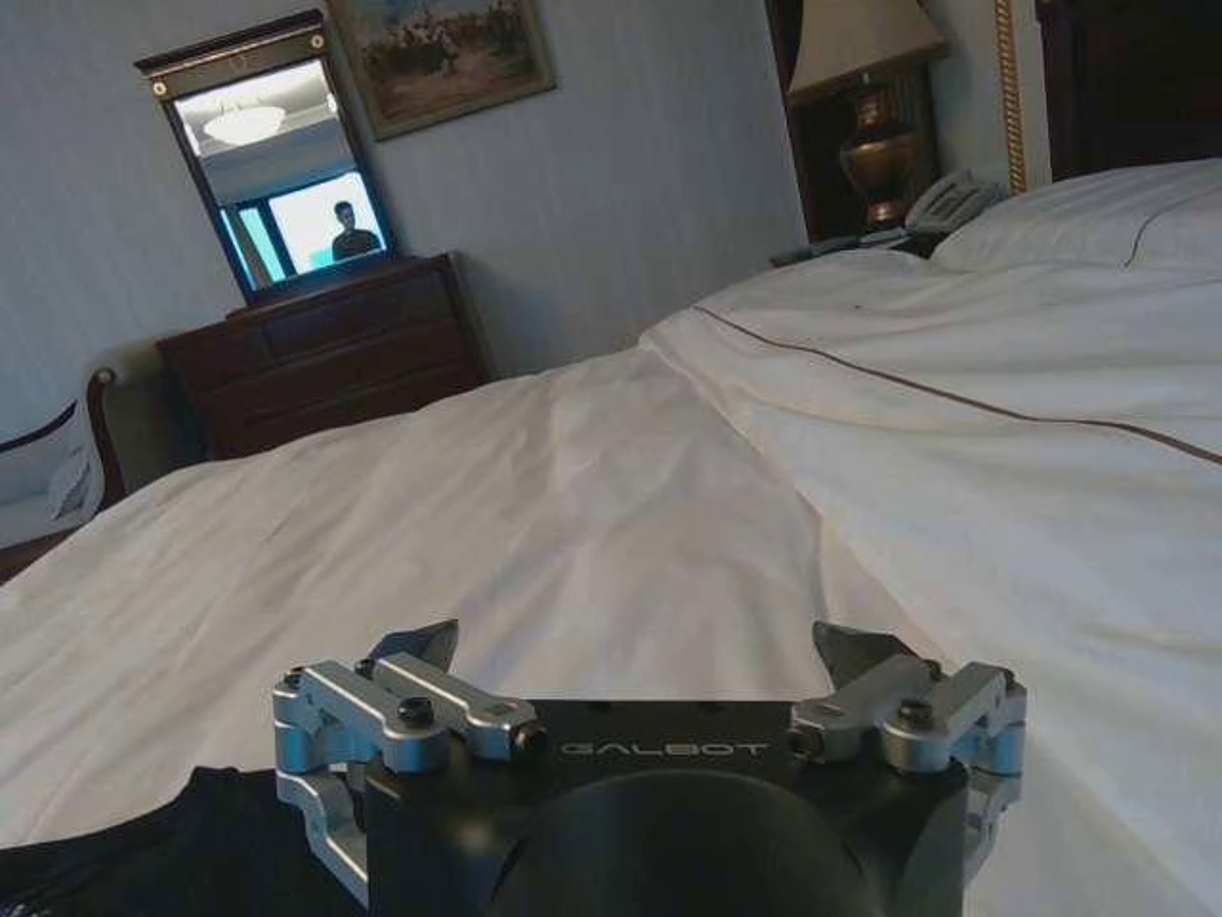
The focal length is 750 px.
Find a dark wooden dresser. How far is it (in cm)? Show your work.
Location: (384, 344)
Opposite edges: (192, 404), (468, 315)
Size in pixels = √((468 - 192)² + (404 - 315)²) = 290 px
Physical size ≈ 112.1 cm
Distance = focal length × physical size / size in pixels = 750 × 112.1 / 290 = 289.9 cm
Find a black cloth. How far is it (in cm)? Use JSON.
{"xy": [354, 243], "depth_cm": 322.0}
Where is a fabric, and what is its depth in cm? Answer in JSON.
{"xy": [1152, 214], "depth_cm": 108.5}
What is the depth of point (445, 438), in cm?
118.5
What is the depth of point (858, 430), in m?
0.59
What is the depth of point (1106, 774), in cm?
31.5
